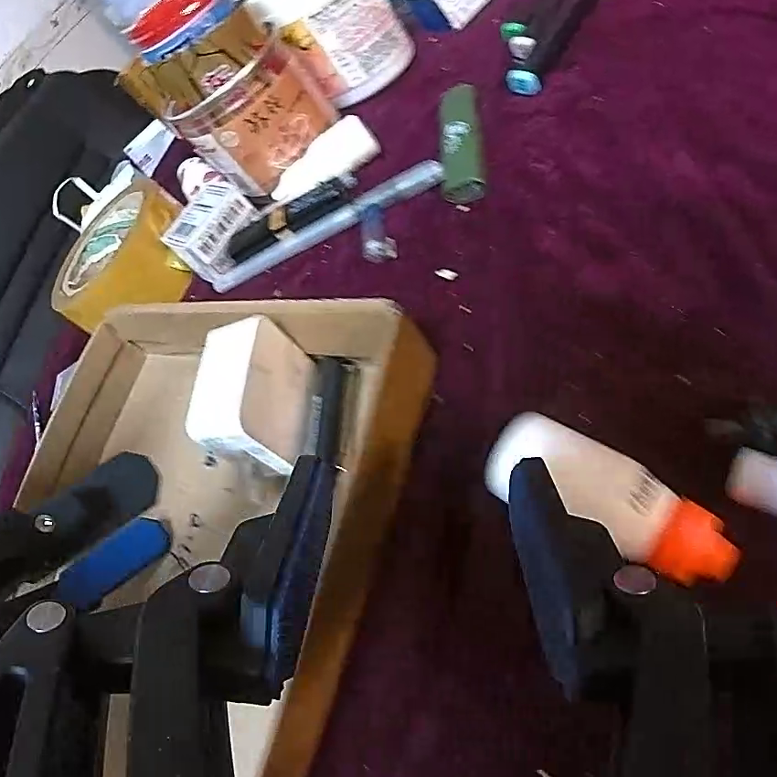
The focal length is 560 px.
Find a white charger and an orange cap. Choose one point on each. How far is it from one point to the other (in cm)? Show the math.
White charger: at (254, 377), depth ~ 19.2 cm
Orange cap: at (691, 550), depth ~ 12.3 cm
Offset in the image plane ~ 13.3 cm
Depth offset = 19.2 - 12.3 = 6.9 cm
Straight-line distance = sqrt(offset in the image plane**2 + depth offset**2) = sqrt(13.3**2 + 6.9**2) = 15.0 cm
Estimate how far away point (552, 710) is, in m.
0.13
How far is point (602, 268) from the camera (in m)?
0.20
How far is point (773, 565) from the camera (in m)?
0.12
